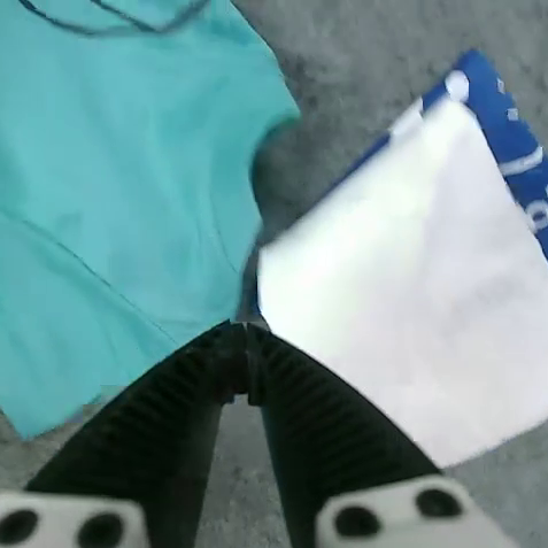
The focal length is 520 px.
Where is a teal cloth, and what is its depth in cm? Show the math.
Location: (90, 217)
Endpoints: (107, 38), (107, 388)
Size in pixels = 388 - 38 = 350 px
Real size ≈ 16.5 cm
Depth = focal length · real size / size in pixels = 520 · 16.5 / 350 = 24.5 cm
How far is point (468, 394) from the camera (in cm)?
26.6
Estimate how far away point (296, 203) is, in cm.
25.5
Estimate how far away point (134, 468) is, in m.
0.087
